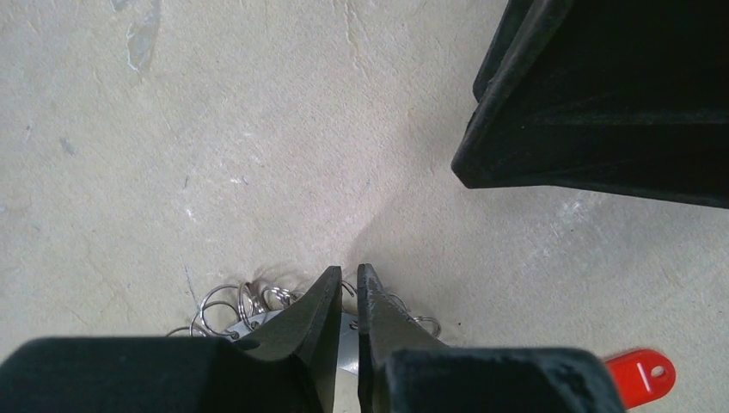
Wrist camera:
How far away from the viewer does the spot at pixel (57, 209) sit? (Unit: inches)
7.1 inches

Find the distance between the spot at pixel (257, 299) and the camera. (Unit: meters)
0.172 meters

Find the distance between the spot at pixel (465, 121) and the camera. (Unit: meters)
0.148 meters

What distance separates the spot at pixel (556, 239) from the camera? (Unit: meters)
0.150 meters

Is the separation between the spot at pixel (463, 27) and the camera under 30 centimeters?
yes

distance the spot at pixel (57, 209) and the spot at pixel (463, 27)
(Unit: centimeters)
20.7 centimeters

